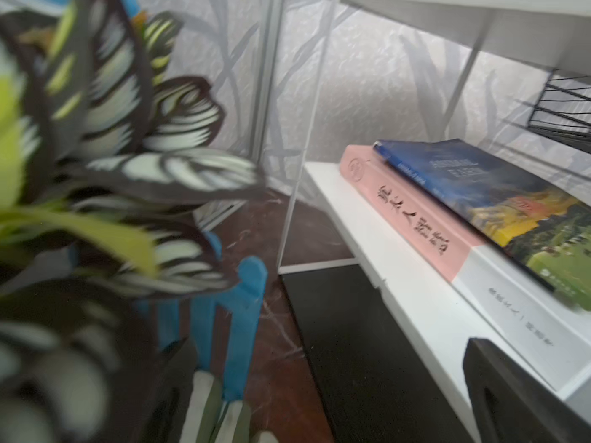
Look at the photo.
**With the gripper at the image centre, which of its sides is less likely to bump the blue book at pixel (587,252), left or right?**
Left

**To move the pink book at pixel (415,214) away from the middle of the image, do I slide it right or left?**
Right

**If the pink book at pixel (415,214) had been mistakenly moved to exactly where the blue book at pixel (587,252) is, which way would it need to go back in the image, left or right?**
Left

